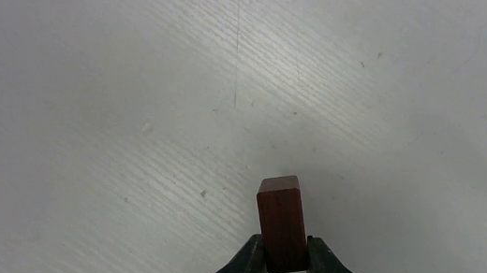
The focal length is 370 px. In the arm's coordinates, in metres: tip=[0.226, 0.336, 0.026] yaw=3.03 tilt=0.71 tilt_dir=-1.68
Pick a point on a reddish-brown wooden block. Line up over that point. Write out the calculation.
Reddish-brown wooden block: at (279, 213)
Spot straight below the gripper: (286, 244)
Gap right in the image ≈ -0.002 m
Gap up in the image ≈ 0.016 m
Image right, in the arm's axes = (cos(yaw), sin(yaw)) = (cos(3.03), sin(3.03)) = (-0.994, 0.111)
Image up, in the arm's axes = (-sin(yaw), cos(yaw)) = (-0.111, -0.994)
Move = gap right × image right + gap up × image up = -0.002 × (-0.994, 0.111) + 0.016 × (-0.111, -0.994) = (0.000, -0.016) m
Target = tip + move = (0.226, 0.336) + (0.000, -0.016) = (0.226, 0.320) m
Length of the move = √(0.000² + (-0.016)²) = 0.016 m
Lined up to begin with (within 0.02 m)? 0.016 < 0.02, so yes
